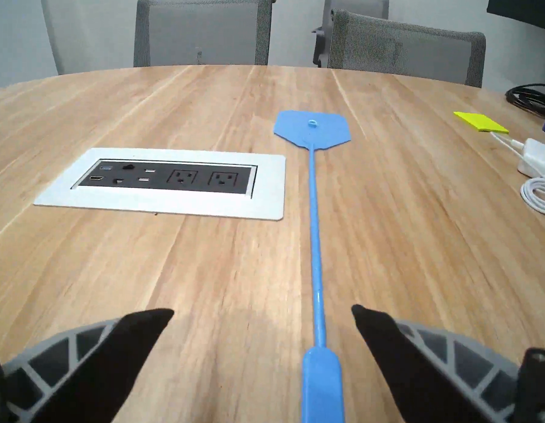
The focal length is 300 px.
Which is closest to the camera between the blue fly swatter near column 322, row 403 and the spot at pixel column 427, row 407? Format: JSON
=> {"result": "spot at pixel column 427, row 407"}
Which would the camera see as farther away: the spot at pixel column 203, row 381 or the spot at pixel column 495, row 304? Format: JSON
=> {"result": "spot at pixel column 495, row 304"}
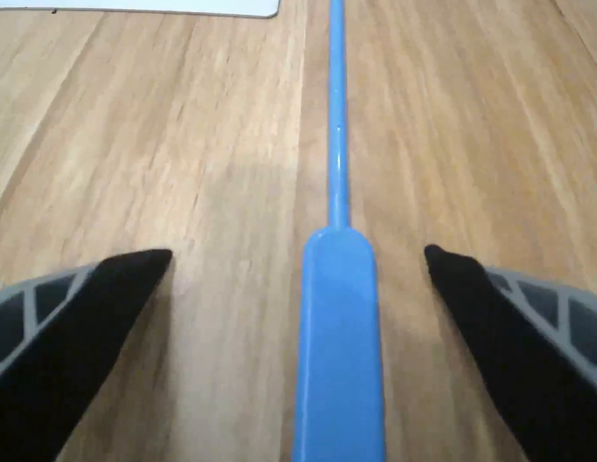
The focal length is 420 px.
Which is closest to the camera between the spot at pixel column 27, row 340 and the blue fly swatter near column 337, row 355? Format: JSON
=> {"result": "spot at pixel column 27, row 340"}
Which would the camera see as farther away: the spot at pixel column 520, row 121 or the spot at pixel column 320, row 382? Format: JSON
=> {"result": "spot at pixel column 520, row 121"}
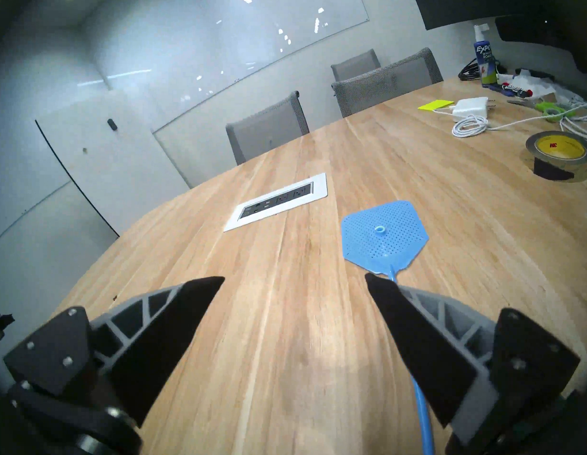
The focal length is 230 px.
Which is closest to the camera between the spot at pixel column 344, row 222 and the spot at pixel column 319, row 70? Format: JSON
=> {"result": "spot at pixel column 344, row 222"}
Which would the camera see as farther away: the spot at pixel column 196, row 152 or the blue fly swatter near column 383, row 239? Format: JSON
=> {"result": "spot at pixel column 196, row 152"}
